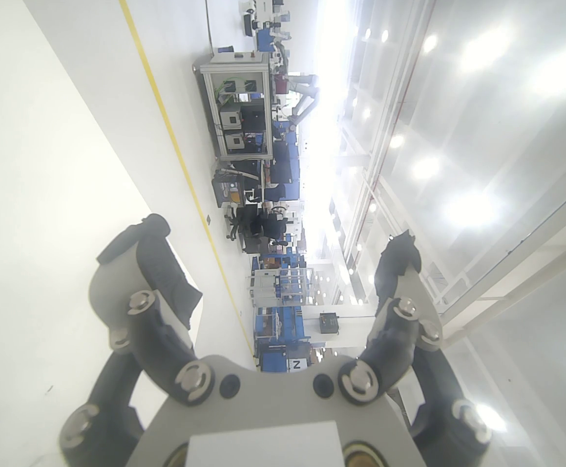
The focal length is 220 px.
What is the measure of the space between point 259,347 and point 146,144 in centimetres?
522.7

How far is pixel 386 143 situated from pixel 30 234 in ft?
19.057

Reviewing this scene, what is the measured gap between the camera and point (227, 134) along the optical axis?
282.2cm

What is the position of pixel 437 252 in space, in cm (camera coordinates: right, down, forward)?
(297.0, 36.6, 419.9)

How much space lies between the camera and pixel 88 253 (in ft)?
1.245

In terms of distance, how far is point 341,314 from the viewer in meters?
6.156

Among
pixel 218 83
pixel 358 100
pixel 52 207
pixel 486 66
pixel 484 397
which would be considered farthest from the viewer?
pixel 358 100

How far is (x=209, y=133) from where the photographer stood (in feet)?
9.001

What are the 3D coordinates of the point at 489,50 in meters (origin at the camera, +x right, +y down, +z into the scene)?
(2.689, -2.382, 2.806)

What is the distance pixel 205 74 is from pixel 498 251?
4.445 m

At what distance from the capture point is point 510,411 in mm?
3402

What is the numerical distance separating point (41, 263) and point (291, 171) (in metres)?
3.549

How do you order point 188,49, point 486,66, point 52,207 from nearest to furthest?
point 52,207
point 188,49
point 486,66

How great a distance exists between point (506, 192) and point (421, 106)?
2.217 metres

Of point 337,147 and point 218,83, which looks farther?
point 337,147

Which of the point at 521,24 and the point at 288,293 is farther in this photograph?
the point at 288,293

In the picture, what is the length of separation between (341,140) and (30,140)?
21.614ft

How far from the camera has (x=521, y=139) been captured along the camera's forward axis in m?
2.599

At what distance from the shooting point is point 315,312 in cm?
613.9

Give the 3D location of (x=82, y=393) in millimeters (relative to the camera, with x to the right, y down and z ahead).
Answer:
(-330, 263, 361)

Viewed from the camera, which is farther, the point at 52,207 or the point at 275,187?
the point at 275,187

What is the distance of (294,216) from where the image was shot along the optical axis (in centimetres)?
513.0

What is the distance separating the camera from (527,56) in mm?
2420
